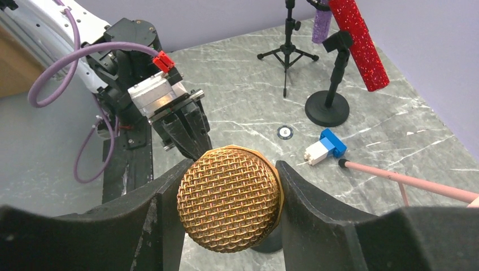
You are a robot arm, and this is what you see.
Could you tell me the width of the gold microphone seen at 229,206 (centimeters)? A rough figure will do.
5
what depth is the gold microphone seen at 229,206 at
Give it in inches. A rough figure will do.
4
